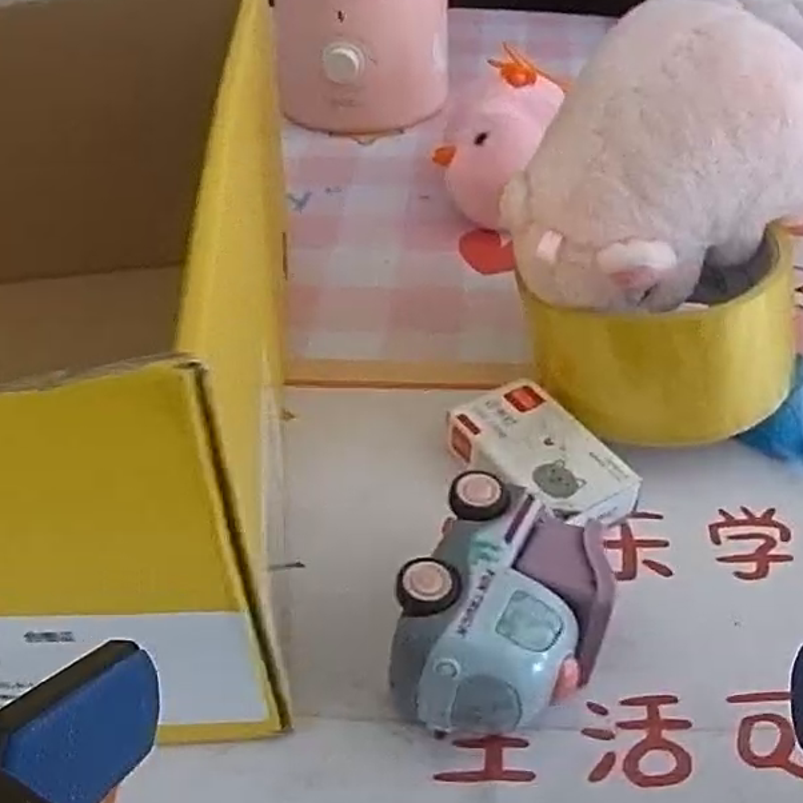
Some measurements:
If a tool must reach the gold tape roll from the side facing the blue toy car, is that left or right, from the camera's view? Left
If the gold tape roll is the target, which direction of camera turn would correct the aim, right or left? Right
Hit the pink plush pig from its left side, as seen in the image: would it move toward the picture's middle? No
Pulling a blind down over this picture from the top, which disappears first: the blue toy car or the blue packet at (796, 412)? The blue packet
